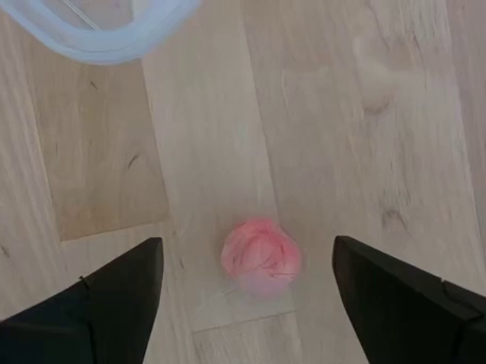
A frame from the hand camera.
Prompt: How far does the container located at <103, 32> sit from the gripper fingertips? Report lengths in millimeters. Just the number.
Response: 110

